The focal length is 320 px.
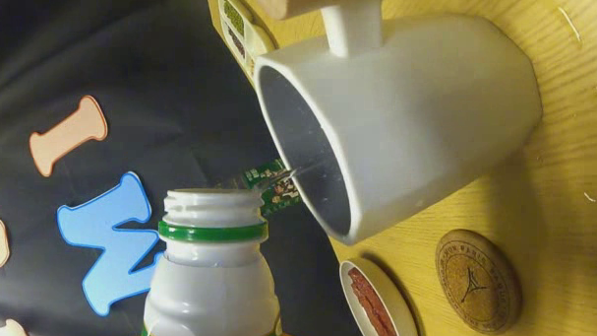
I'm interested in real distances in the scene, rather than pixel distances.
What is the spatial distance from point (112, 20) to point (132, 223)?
75.4cm

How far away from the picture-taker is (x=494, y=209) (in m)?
0.137

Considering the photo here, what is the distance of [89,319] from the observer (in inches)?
25.69

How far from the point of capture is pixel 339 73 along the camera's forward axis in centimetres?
7.7

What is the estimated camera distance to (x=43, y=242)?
0.705 metres

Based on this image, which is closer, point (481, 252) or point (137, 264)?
point (481, 252)

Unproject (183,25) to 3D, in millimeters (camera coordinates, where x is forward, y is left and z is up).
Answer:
(878, 322, 527)

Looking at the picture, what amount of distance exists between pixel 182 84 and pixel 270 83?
0.823m

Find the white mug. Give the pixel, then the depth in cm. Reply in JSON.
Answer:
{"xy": [398, 123], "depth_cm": 7.8}

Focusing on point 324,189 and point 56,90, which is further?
point 56,90

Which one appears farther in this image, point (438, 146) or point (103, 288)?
point (103, 288)

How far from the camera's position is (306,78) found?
0.076 m

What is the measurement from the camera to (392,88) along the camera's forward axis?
7.8cm

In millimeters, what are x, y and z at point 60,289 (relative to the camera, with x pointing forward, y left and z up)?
(671, 664, -387)

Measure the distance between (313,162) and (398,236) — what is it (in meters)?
0.171

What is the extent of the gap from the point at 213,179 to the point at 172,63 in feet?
1.396

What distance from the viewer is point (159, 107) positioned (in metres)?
0.823

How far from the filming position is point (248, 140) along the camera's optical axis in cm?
80.8
